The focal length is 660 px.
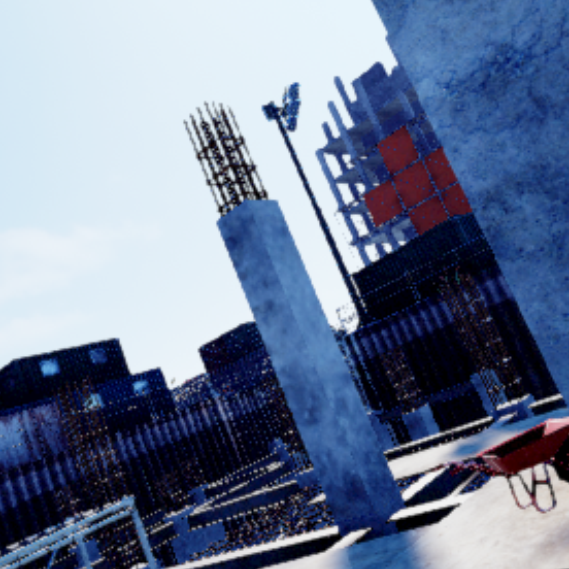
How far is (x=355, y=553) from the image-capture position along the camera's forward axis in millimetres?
6681

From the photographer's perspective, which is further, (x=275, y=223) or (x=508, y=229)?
(x=275, y=223)

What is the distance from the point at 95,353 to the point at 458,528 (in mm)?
31552

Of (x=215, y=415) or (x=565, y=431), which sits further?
(x=215, y=415)

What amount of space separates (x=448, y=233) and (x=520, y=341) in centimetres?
512

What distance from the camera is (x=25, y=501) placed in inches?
968

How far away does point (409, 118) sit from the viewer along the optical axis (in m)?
68.5

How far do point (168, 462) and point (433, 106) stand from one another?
30.0 metres

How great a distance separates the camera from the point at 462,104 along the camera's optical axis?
1.26m

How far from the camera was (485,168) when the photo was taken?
1.24 meters

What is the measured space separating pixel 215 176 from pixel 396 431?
21217 millimetres

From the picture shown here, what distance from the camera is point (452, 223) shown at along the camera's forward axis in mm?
26066

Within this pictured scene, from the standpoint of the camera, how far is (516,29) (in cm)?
118

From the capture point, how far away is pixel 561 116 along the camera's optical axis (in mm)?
1150

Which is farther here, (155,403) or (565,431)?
(155,403)

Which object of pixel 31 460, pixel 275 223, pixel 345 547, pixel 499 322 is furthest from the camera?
pixel 31 460

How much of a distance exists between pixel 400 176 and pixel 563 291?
225 ft

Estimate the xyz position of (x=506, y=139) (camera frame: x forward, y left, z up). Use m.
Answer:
(1.21, -0.41, 0.27)

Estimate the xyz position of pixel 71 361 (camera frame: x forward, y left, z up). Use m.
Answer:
(33.90, 10.81, -3.89)

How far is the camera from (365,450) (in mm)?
7876

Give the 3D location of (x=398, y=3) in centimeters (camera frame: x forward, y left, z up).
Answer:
(132, -23, 57)

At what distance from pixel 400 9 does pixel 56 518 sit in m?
27.1

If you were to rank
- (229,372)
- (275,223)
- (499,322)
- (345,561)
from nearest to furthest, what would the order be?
(345,561) < (275,223) < (499,322) < (229,372)
